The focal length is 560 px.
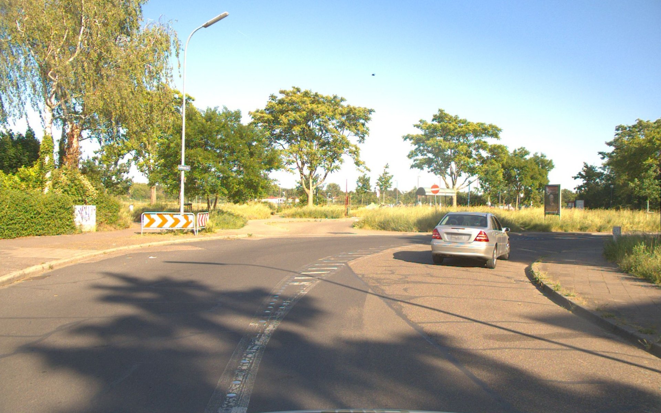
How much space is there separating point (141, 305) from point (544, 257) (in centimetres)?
1262

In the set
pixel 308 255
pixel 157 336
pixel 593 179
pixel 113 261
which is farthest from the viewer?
pixel 593 179

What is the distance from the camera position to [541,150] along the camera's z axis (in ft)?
224

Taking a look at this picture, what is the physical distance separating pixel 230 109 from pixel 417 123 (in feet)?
117

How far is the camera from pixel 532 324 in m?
7.61

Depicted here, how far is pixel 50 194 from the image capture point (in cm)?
2138

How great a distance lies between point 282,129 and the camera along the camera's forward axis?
183 feet

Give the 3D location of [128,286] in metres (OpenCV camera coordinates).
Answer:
(-3.80, 1.46, 10.17)

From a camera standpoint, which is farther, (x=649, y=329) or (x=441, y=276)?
(x=441, y=276)

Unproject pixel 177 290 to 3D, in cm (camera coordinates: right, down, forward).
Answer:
(-277, 147, 974)

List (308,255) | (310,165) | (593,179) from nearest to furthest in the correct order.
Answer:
(308,255) → (310,165) → (593,179)

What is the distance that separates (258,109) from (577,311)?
157 feet

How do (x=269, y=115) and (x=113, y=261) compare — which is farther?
(x=269, y=115)

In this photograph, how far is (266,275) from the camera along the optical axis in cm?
1170

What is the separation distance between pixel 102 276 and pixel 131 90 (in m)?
13.5

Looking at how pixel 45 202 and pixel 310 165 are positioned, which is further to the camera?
pixel 310 165

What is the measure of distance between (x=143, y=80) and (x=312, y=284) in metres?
19.7

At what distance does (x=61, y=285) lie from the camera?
1042 centimetres

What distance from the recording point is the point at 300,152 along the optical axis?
49964mm

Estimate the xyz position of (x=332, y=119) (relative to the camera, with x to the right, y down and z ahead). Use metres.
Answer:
(-0.33, -7.83, 54.61)

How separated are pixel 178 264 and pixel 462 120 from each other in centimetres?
5495

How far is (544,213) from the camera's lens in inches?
1493

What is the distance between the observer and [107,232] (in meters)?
23.6
